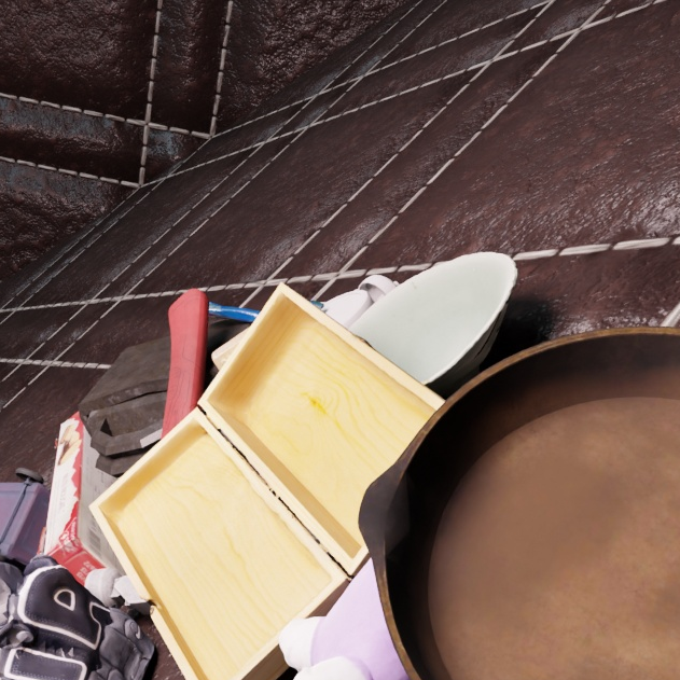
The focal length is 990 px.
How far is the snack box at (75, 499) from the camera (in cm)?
98.7
